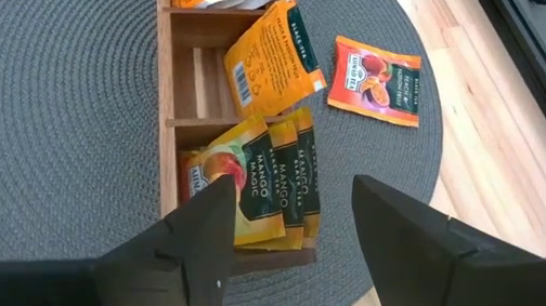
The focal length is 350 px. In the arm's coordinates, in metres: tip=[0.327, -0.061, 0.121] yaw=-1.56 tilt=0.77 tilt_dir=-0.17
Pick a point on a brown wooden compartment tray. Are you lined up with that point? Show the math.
Brown wooden compartment tray: at (198, 31)
Going straight down, the gripper lands at: (261, 222)
Offset right in the picture ≈ -0.041 m
Offset up in the picture ≈ 0.130 m
Picture right, in the arm's axes = (cos(yaw), sin(yaw)) = (cos(-1.56), sin(-1.56)) = (0.011, -1.000)
Picture up, in the arm's axes = (-sin(yaw), cos(yaw)) = (1.000, 0.011)
Move = offset right · picture right + offset up · picture up = -0.041 · (0.011, -1.000) + 0.130 · (1.000, 0.011) = (0.130, 0.042) m
Target = tip + move = (0.327, -0.061) + (0.130, 0.042) = (0.457, -0.019) m
Length of the move = √(0.130² + 0.042²) = 0.137 m
Lined up (within 0.02 m)? 0.137 ≥ 0.02, so no
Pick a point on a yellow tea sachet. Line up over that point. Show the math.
Yellow tea sachet: at (271, 64)
Going straight down, the gripper lands at: (261, 222)
Offset right in the picture ≈ 0.006 m
Offset up in the picture ≈ 0.095 m
Picture right, in the arm's axes = (cos(yaw), sin(yaw)) = (cos(-1.56), sin(-1.56)) = (0.011, -1.000)
Picture up, in the arm's axes = (-sin(yaw), cos(yaw)) = (1.000, 0.011)
Move = offset right · picture right + offset up · picture up = 0.006 · (0.011, -1.000) + 0.095 · (1.000, 0.011) = (0.095, -0.005) m
Target = tip + move = (0.327, -0.061) + (0.095, -0.005) = (0.422, -0.066) m
Length of the move = √(0.095² + (-0.005)²) = 0.095 m
Lined up before the move (within 0.02 m)? 0.095 ≥ 0.02, so no
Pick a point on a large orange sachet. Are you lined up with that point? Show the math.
Large orange sachet: at (374, 90)
Going straight down, the gripper lands at: (261, 222)
Offset right in the picture ≈ 0.099 m
Offset up in the picture ≈ 0.113 m
Picture right, in the arm's axes = (cos(yaw), sin(yaw)) = (cos(-1.56), sin(-1.56)) = (0.011, -1.000)
Picture up, in the arm's axes = (-sin(yaw), cos(yaw)) = (1.000, 0.011)
Move = offset right · picture right + offset up · picture up = 0.099 · (0.011, -1.000) + 0.113 · (1.000, 0.011) = (0.114, -0.098) m
Target = tip + move = (0.327, -0.061) + (0.114, -0.098) = (0.441, -0.159) m
Length of the move = √(0.114² + (-0.098)²) = 0.150 m
Lined up (within 0.02 m)? 0.150 ≥ 0.02, so no
